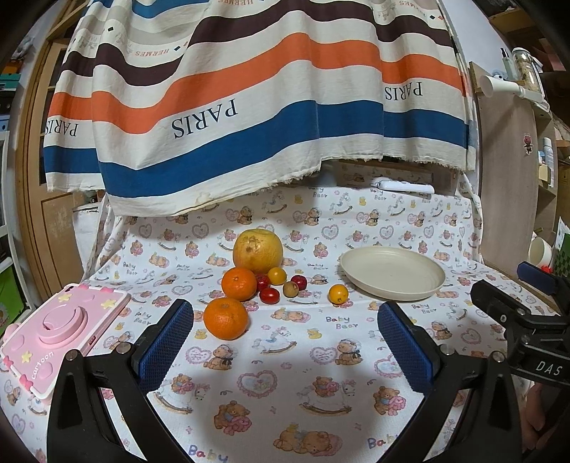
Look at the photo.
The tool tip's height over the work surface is 10.3 centimetres.
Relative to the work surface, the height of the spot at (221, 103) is 30.5 centimetres.
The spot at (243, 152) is 20.8 centimetres above the work surface.
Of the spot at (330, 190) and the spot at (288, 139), the spot at (288, 139) is higher.
